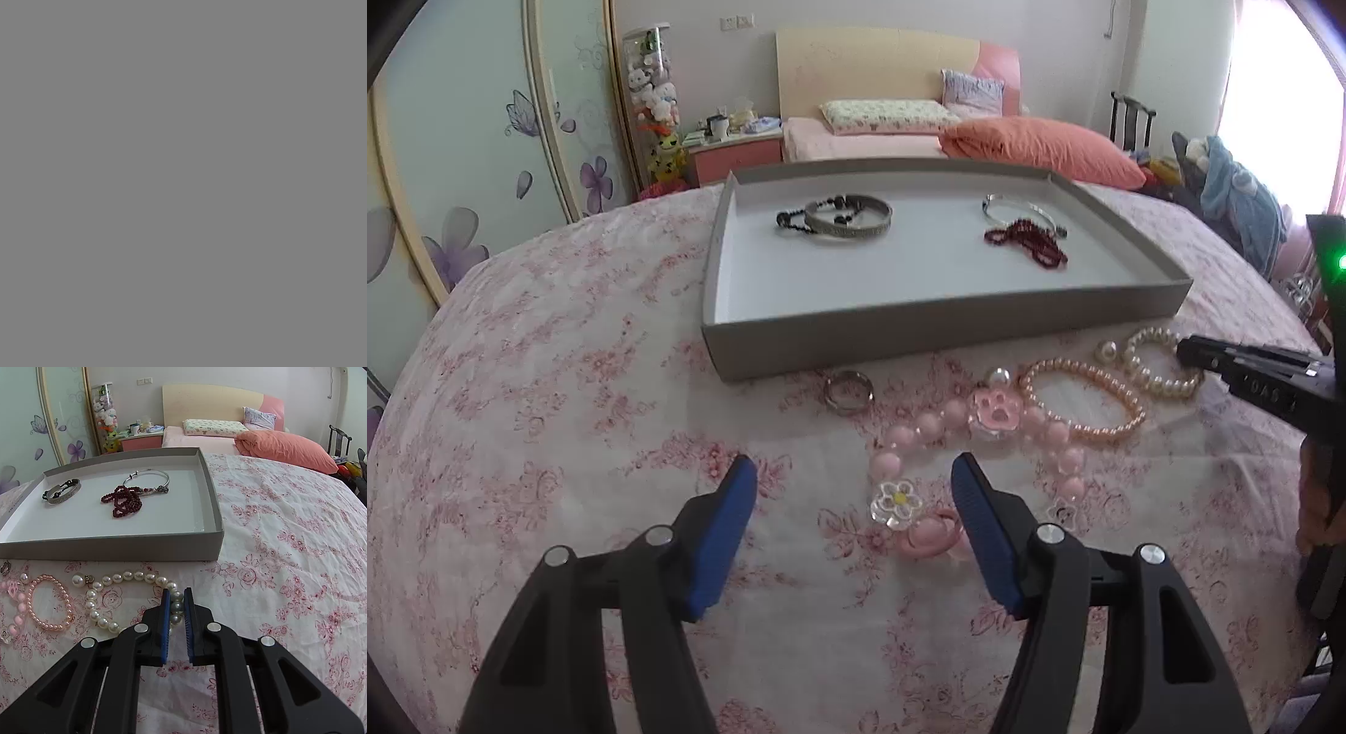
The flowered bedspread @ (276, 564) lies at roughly 14.7 cm from the camera.
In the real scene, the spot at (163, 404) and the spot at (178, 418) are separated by 26.6 cm, point to point.
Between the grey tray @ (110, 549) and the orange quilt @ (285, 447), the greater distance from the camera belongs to the orange quilt.
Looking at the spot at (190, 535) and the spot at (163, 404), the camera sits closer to the spot at (190, 535).
